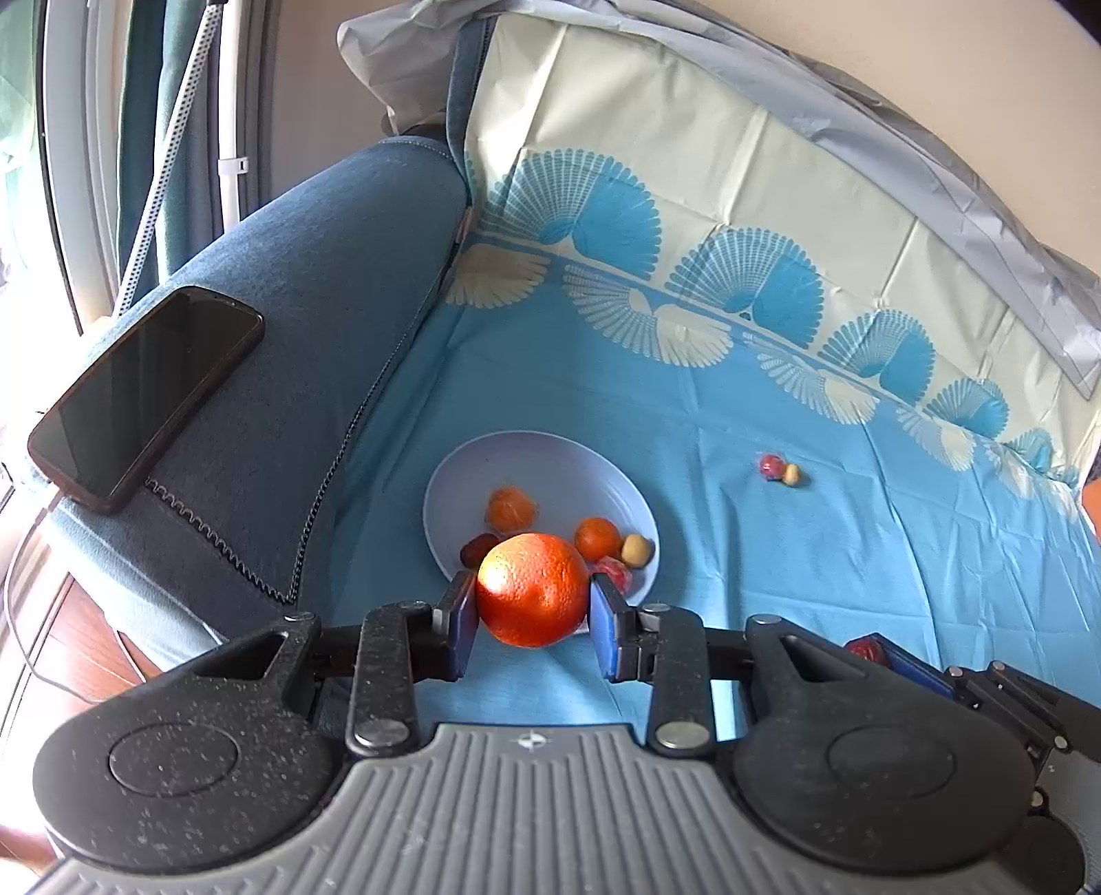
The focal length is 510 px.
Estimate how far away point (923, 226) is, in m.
0.597
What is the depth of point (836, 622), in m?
0.428
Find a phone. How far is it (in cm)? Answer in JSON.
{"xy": [104, 433], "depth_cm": 18.9}
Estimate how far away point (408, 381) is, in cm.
50.4
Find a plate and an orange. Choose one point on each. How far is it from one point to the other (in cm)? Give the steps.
Plate: at (571, 482), depth ≈ 45.9 cm
Orange: at (533, 579), depth ≈ 13.8 cm
Gap in the image plane ≈ 3.4 cm
Depth gap = 45.9 − 13.8 = 32.1 cm
Straight-line distance = √(gap in the image plane² + depth gap²) = √(3.4² + 32.1²) = 32.3 cm
